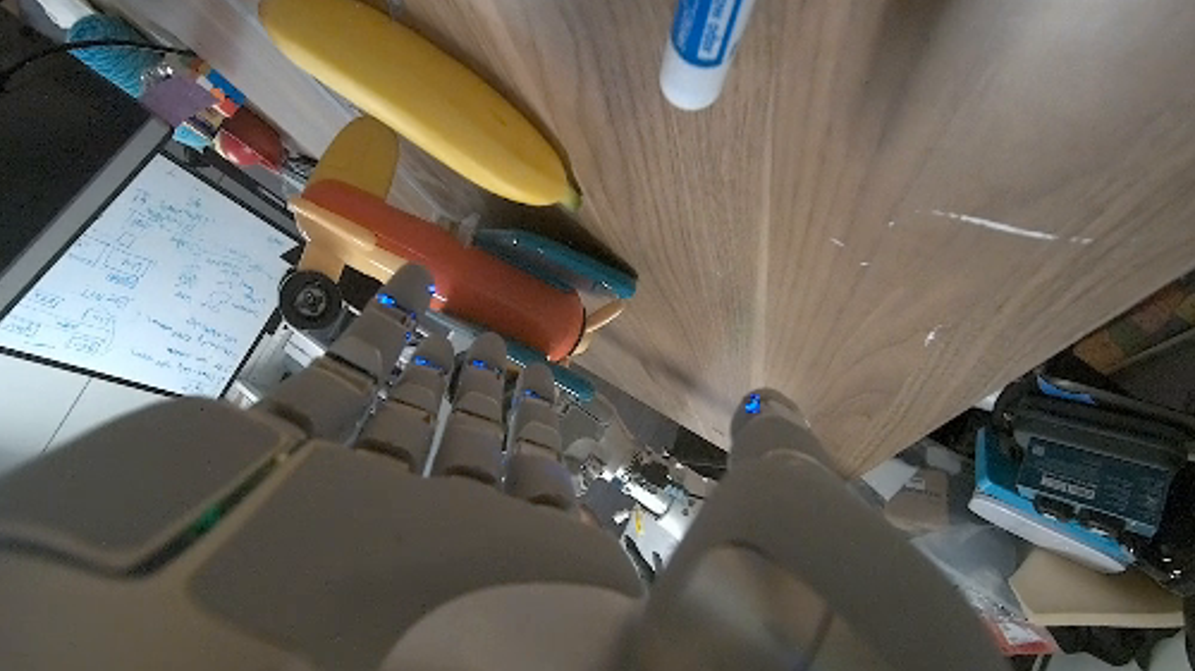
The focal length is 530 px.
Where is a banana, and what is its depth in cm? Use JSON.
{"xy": [419, 94], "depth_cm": 23.4}
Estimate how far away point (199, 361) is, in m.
2.122
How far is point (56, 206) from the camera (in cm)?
52.1
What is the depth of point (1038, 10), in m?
0.100
